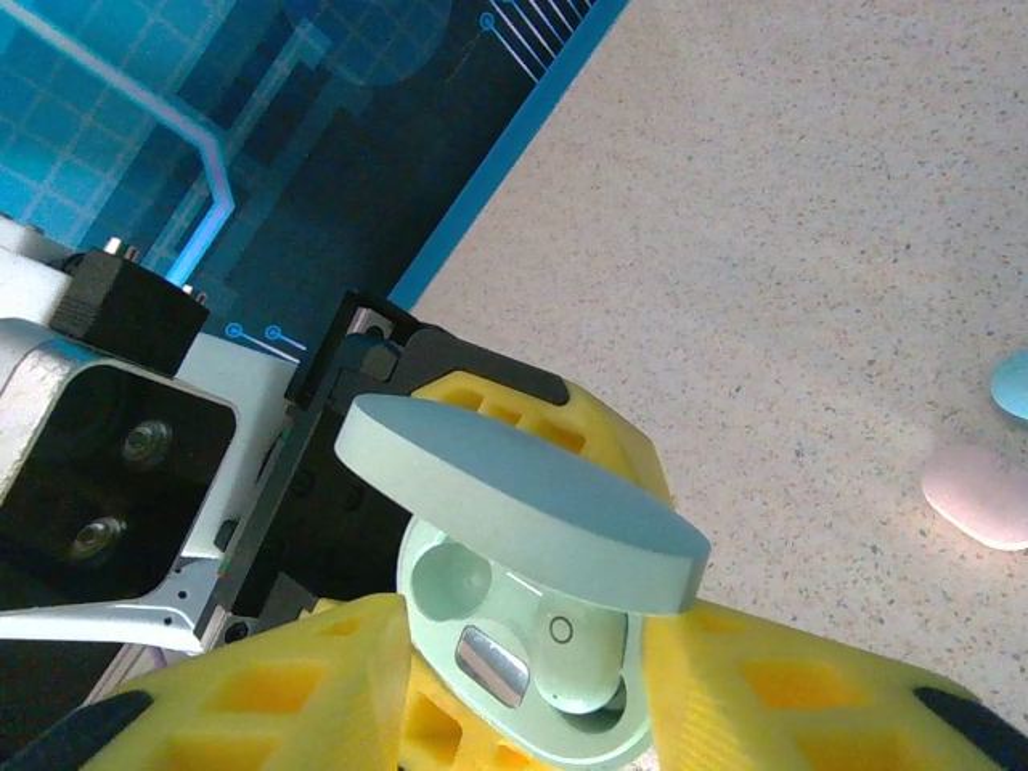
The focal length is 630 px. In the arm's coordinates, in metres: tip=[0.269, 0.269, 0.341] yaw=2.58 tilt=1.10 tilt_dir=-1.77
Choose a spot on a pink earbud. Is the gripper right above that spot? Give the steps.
Pink earbud: at (980, 495)
Spot straight below the gripper: (890, 714)
Gap right in the image ~ 0.071 m
Gap up in the image ~ 0.099 m
Image right, in the arm's axes = (cos(yaw), sin(yaw)) = (cos(2.58), sin(2.58)) = (-0.846, 0.533)
Image up, in the arm's axes = (-sin(yaw), cos(yaw)) = (-0.533, -0.846)
Move = gap right * image right + gap up * image up = 0.071 * (-0.846, 0.533) + 0.099 * (-0.533, -0.846) = (-0.113, -0.046) m
Target = tip + move = (0.269, 0.269) + (-0.113, -0.046) = (0.156, 0.223) m
Distance to move = sqrt((-0.113)**2 + (-0.046)**2) = 0.122 m
Lined up (within 0.02 m)? 0.122 >= 0.02, so no
